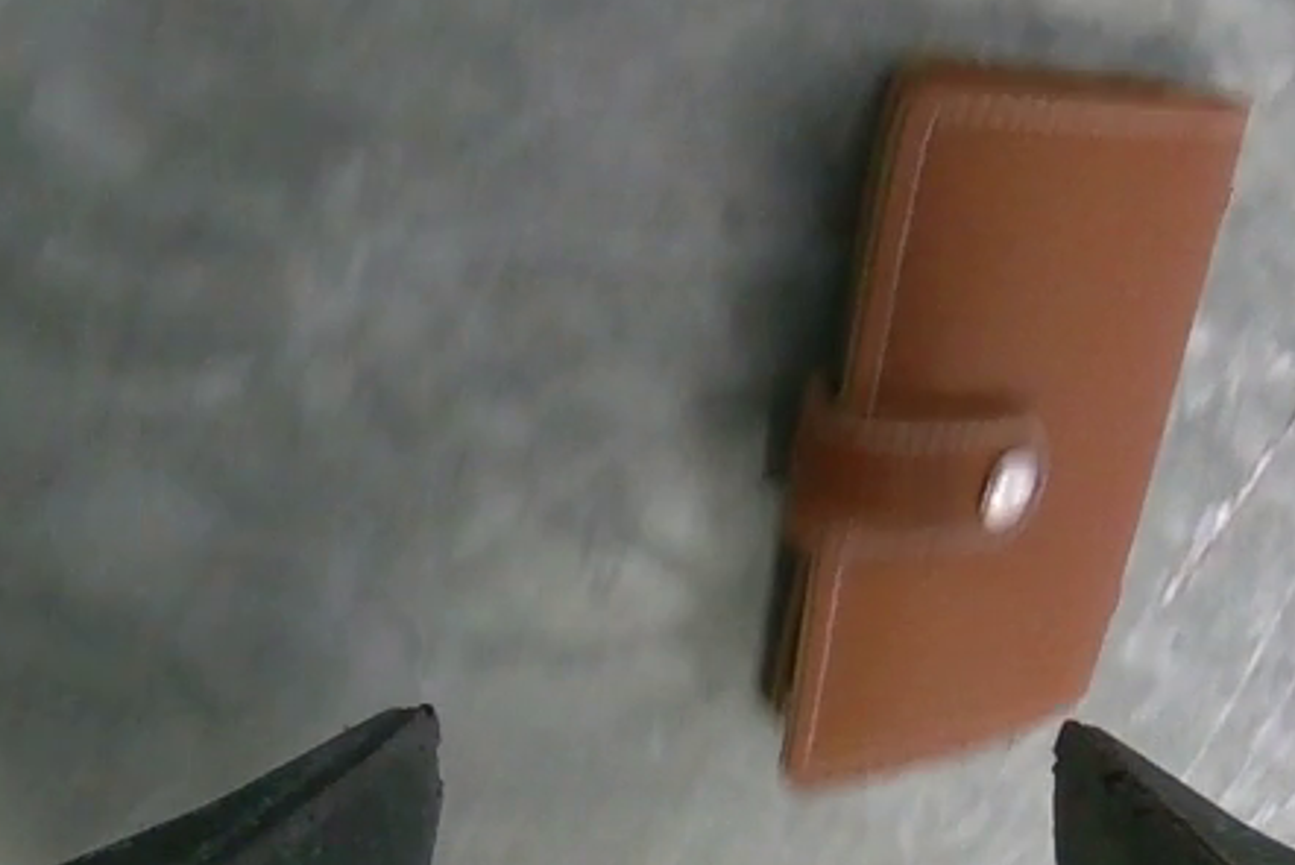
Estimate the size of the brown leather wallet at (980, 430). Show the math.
True size ≈ 10.7 cm
Edges: (888, 769), (1077, 76)
Apparent size = √((1077 - 888)² + (769 - 76)²) = 718 px
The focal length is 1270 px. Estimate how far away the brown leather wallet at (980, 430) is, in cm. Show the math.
Depth = focal length × true size / apparent size = 1270 × 10.7 / 718 = 18.9 cm
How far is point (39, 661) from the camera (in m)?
0.128
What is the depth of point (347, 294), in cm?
13.1
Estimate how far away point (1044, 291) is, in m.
0.176
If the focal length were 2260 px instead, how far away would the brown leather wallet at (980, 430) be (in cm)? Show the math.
Depth = focal length × true size / apparent size = 2260 × 10.7 / 718 = 33.7 cm
